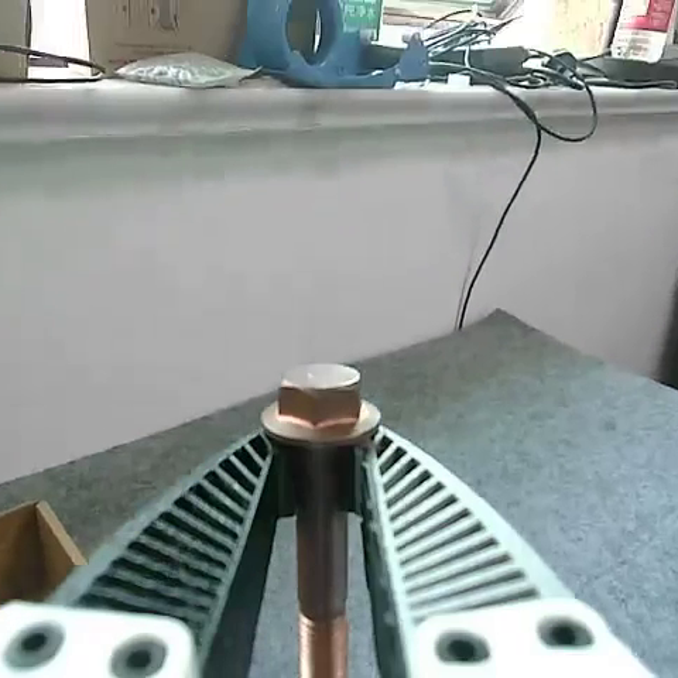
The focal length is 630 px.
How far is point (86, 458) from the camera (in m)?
0.458
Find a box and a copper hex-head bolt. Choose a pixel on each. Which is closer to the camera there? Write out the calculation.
Box: pixel (129, 31), depth ≈ 42.0 cm
Copper hex-head bolt: pixel (319, 417), depth ≈ 11.3 cm
Compare the depths: 11.3 < 42.0
Answer: copper hex-head bolt
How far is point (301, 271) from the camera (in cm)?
53.5
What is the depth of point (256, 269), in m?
0.503
